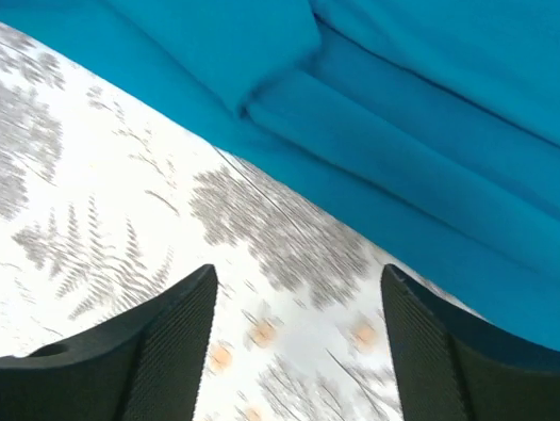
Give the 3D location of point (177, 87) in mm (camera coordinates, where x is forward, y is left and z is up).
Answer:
(254, 61, 73)

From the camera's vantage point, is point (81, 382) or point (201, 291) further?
point (201, 291)

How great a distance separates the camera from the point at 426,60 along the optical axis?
208 mm

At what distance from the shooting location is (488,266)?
0.203 m

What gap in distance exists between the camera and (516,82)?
0.193m

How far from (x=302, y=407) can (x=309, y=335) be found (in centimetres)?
4.5

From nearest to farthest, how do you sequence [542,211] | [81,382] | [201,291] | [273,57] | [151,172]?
[81,382], [201,291], [542,211], [273,57], [151,172]

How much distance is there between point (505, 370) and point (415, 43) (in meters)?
0.190

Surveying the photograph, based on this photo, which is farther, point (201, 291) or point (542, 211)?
point (542, 211)

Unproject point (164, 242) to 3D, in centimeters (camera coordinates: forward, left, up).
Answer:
(27.6, 7.5, -2.1)

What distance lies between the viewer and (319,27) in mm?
228

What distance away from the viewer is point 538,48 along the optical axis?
0.190 metres

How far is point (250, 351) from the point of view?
0.844ft

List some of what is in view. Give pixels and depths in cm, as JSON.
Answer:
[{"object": "patterned table", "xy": [88, 173], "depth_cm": 29.5}]

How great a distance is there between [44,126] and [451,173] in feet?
0.912

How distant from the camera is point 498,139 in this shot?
0.649 feet

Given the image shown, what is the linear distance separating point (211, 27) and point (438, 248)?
16.6 cm

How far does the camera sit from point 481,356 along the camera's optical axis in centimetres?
6.9
